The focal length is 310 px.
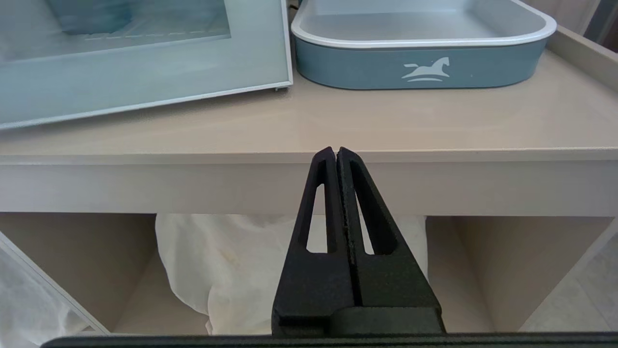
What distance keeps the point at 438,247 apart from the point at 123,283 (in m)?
0.76

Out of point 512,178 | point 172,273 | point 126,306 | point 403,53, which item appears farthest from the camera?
point 126,306

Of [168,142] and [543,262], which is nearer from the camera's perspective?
[168,142]

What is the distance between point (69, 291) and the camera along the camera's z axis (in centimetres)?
57.0

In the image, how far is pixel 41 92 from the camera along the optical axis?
0.34m

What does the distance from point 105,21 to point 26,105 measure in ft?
0.42

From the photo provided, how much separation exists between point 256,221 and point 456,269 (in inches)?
19.83

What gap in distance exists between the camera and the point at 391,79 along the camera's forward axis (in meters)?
0.39

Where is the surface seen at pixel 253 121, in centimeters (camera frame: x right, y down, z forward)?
(-6.4, -6.0, 35.6)

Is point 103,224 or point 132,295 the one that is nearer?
point 103,224

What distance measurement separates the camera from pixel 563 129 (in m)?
0.31

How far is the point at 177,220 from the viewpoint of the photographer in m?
0.56

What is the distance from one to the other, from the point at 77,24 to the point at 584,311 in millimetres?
1464

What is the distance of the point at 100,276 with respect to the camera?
0.64m

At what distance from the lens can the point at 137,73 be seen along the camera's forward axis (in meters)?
0.36

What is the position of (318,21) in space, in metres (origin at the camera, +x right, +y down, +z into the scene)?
(0.017, -0.297, 0.607)

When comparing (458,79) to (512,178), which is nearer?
(512,178)

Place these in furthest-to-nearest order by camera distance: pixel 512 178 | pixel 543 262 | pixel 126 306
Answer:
pixel 126 306, pixel 543 262, pixel 512 178

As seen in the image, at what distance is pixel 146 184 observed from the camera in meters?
0.35

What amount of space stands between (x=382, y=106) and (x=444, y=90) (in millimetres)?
89

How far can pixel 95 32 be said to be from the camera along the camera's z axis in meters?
0.35

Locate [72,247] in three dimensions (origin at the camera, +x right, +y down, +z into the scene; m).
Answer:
(-0.441, 0.136, 0.576)

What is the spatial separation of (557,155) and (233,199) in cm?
33.5
